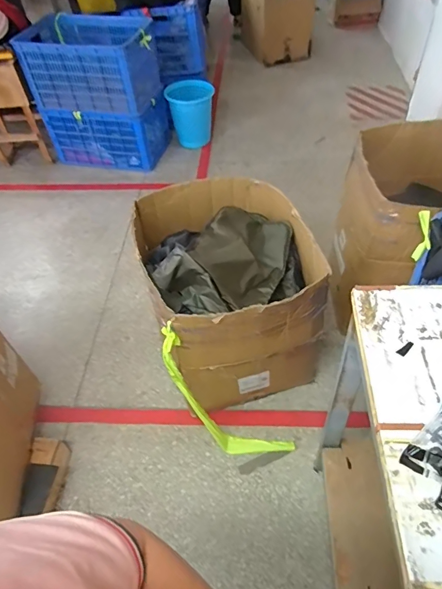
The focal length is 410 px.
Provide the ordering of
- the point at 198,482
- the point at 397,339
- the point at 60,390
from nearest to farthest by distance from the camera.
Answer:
1. the point at 397,339
2. the point at 198,482
3. the point at 60,390

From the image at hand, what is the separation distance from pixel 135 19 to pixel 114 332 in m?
1.63

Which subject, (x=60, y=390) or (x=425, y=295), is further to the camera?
(x=60, y=390)

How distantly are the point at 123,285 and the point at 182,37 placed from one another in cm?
148.1

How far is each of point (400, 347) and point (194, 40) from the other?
7.145 feet

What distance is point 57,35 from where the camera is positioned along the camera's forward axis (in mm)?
2318

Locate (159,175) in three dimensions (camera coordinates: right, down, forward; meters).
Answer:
(-0.341, -0.649, 2.399)

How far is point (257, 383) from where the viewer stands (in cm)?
127.0

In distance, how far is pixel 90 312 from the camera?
170.6cm

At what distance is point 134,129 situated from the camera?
87.03 inches

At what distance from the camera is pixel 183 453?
4.182 feet

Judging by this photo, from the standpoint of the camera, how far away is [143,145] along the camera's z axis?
2.32 m

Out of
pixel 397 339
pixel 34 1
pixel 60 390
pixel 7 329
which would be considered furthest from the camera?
pixel 34 1

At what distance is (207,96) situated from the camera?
2286 millimetres

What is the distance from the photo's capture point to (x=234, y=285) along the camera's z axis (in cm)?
108.6

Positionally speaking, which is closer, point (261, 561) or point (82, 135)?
point (261, 561)

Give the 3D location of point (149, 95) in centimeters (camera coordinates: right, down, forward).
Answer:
(-37.4, -104.4, 234.5)

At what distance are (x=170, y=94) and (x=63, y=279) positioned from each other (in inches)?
46.35

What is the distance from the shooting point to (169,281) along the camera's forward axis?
1.04 metres

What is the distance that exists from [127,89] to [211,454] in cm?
171.1

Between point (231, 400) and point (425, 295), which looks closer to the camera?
point (425, 295)

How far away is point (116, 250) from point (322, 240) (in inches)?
39.78

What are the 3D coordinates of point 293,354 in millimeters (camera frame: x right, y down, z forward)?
(220, 184, 1221)
